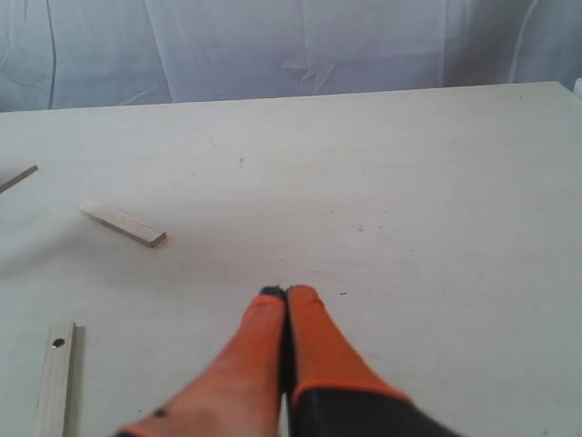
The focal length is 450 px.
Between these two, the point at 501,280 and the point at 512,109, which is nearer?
the point at 501,280

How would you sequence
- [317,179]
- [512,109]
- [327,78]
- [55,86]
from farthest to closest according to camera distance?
[55,86]
[327,78]
[512,109]
[317,179]

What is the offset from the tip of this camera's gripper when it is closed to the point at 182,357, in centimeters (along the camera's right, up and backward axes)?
(-7.4, -7.7, -19.3)

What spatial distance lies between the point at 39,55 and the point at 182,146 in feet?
1.349

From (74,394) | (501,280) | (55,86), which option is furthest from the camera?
(55,86)

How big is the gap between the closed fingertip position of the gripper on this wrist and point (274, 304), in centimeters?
1.9

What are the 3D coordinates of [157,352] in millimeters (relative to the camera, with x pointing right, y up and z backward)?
(-93, -107, -317)

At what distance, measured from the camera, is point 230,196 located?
471 millimetres

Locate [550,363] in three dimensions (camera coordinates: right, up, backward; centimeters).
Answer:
(16.7, -10.4, -29.0)

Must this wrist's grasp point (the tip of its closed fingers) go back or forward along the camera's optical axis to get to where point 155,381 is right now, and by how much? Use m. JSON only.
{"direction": "forward", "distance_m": 0.179}

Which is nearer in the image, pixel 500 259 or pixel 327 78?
pixel 500 259

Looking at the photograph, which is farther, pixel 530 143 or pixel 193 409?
pixel 530 143

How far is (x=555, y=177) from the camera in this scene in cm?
45.7

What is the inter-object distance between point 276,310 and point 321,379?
0.027 metres

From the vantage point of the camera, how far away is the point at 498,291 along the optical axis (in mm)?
341

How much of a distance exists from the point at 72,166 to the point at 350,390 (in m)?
0.554

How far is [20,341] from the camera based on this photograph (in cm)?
33.3

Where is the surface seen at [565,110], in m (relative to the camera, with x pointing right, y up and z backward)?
(0.351, 0.115, -0.577)

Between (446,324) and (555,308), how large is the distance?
8.0 centimetres

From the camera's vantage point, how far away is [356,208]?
436 millimetres

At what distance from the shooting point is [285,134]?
0.578 metres

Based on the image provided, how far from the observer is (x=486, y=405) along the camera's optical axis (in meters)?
0.271

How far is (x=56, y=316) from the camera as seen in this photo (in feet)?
1.152

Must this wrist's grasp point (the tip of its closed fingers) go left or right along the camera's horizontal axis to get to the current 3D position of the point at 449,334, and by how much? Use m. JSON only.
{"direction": "right", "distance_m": 0.111}

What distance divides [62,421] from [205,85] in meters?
0.610

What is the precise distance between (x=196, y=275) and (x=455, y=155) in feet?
1.031

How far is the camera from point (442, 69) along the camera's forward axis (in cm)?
73.3
